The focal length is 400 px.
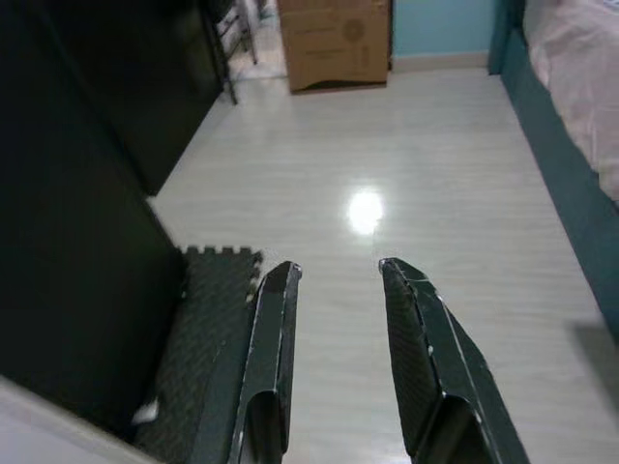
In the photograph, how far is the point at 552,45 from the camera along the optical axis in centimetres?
110.4

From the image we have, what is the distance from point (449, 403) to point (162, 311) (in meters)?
0.934

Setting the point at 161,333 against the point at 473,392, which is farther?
the point at 161,333

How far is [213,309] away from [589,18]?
3.777 ft

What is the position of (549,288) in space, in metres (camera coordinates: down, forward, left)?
(0.137, 0.926, -0.555)

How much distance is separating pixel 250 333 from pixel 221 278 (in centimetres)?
100.9

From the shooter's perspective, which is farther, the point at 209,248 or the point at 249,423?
the point at 209,248

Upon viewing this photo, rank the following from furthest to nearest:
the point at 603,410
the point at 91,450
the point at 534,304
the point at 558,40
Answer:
1. the point at 558,40
2. the point at 534,304
3. the point at 603,410
4. the point at 91,450

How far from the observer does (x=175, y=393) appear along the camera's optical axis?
86.5cm

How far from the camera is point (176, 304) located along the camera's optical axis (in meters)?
0.974

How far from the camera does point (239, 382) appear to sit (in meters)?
0.068

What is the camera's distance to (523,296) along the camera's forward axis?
92.0 centimetres

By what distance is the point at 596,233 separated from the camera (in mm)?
894

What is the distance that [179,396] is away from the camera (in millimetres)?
860

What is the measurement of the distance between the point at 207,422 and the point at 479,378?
0.153 feet

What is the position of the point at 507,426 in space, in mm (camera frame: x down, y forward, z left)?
(31, 62, -31)

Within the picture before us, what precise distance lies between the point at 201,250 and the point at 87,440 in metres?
0.664

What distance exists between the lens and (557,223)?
3.432 feet

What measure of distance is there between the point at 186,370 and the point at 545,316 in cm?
82.0

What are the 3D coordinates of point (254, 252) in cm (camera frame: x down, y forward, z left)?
(6.2, 110.6, 16.3)

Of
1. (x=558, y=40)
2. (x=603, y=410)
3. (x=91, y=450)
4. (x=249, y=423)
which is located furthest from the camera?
(x=558, y=40)

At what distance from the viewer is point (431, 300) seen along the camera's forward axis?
84 mm

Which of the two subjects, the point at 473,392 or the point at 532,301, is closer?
the point at 473,392
